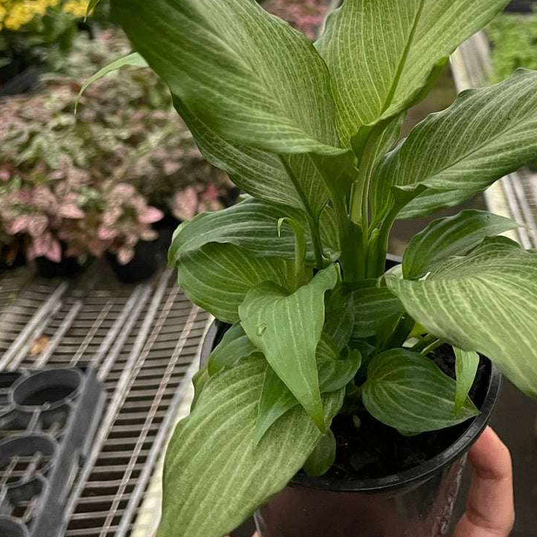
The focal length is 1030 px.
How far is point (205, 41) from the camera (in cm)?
28.9
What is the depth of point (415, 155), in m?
0.370
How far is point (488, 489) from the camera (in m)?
0.448
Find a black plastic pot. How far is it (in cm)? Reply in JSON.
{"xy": [370, 520], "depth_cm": 37.5}
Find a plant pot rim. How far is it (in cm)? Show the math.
Pixel: (423, 468)
Edge pixels: (292, 484), (496, 401)
Size in pixels = √((496 − 292)² + (484 − 401)²) = 220 px
Actual size ≈ 7.6 cm
Distance from the camera = focal length × actual size ÷ size in pixels = 1030 × 7.6 ÷ 220 = 35.6 cm
